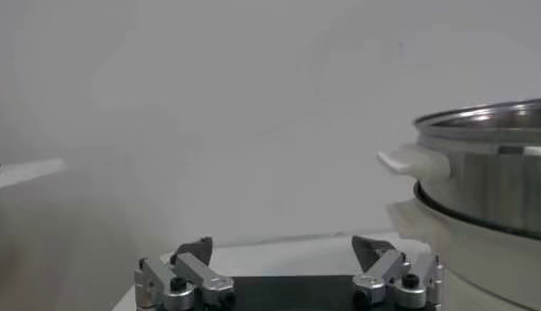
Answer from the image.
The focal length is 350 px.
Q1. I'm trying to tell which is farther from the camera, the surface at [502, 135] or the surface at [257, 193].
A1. surface at [257, 193]

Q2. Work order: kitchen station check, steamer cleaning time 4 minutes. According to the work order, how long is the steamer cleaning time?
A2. The steamer cleaning time is 4 minutes.

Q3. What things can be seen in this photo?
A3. A steamer-like pot, gripper fingers, a pale wall

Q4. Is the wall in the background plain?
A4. Yes, it is plain

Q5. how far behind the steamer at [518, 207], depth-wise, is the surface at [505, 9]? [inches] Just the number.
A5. 13

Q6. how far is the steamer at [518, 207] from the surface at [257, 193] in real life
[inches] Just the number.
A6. 18

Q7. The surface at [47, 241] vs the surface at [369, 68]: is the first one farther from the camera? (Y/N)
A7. Y

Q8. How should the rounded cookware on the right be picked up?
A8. Grip it by its side handles and keep it level.

